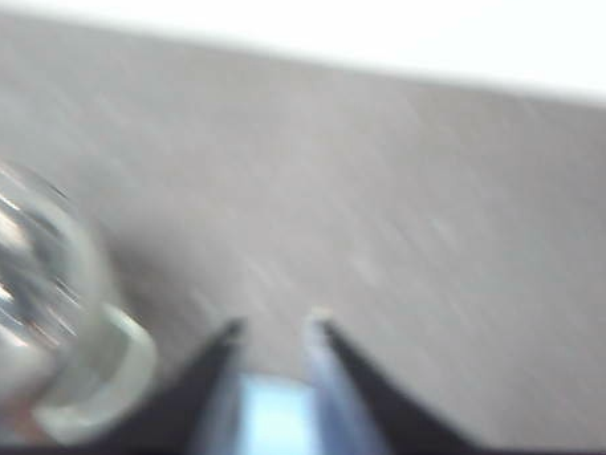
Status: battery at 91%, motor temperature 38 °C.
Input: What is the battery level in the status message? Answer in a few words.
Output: 91%
Input: What's the camera's distance to point x=605, y=185? Answer in a sentence.
Output: From the lens, point x=605, y=185 is about 598 mm away.
Input: How far do you reckon point x=520, y=325 is from the point at x=272, y=425? Answer in a sentence.
Output: distance from point x=520, y=325 to the point at x=272, y=425 is roughly 212 mm
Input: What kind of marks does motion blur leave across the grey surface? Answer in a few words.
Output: Faint diagonal streaks
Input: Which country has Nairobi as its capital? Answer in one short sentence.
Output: Nairobi is the capital of Kenya.
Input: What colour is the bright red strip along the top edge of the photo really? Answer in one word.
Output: White
Input: Camera distance of the point at x=272, y=425? Answer in a sentence.
Output: The distance from the camera to the point at x=272, y=425 is 418 mm.
Input: How much distance separates the camera from point x=520, y=325? Answer in a sentence.
Output: The range from the camera to point x=520, y=325 is 483 mm.
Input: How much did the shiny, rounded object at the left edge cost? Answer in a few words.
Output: Can't tell from a photo
